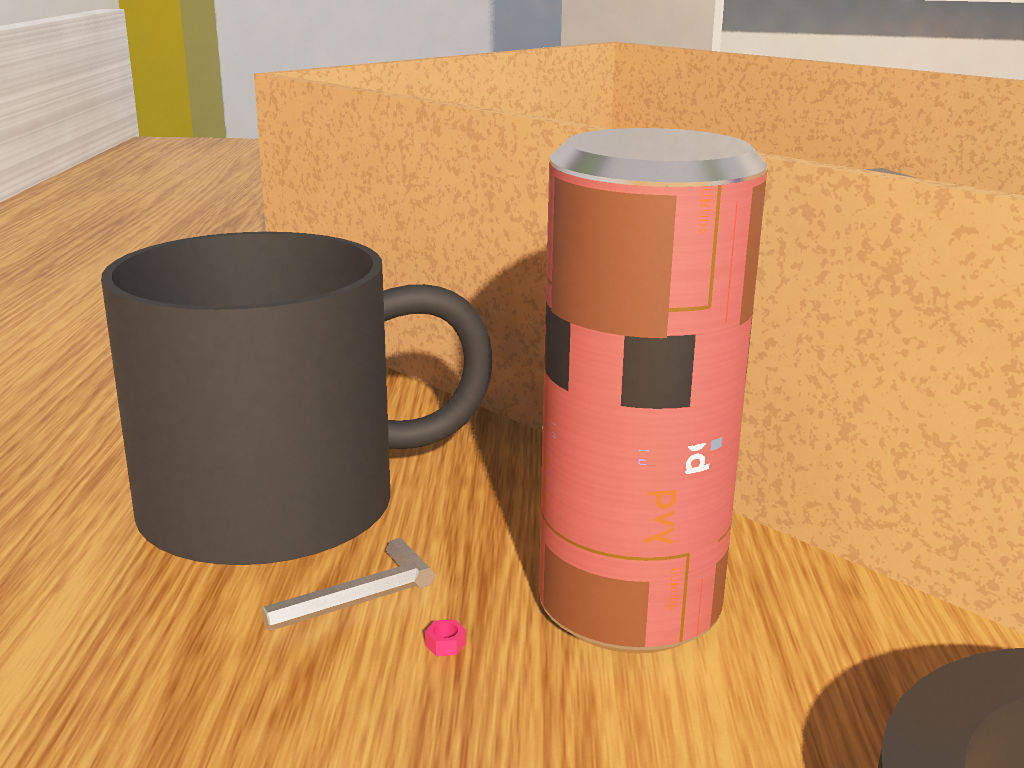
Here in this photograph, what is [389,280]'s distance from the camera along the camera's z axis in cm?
47.0

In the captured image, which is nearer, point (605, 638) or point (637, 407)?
point (637, 407)

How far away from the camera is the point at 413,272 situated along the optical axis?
457 millimetres

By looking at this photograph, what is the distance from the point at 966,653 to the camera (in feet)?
0.976

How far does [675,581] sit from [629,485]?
1.25 inches

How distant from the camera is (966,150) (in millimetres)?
532

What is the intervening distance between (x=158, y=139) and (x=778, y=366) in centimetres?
81.9

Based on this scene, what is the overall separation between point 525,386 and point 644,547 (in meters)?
0.156

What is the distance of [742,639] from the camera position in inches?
11.89

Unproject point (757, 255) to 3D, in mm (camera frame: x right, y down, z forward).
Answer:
(60, -32, 266)

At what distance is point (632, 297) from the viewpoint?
254mm

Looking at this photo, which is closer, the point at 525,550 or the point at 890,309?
the point at 890,309

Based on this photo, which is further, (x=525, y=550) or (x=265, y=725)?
(x=525, y=550)

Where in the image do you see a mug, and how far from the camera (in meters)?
(267, 390), 0.315 meters

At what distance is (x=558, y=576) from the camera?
0.968ft

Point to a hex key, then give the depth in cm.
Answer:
(353, 589), 31.3 cm

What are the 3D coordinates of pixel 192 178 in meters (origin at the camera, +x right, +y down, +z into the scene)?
(-0.252, -0.162, 0.854)

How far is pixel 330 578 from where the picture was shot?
1.077ft

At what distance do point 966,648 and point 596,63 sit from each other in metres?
0.453
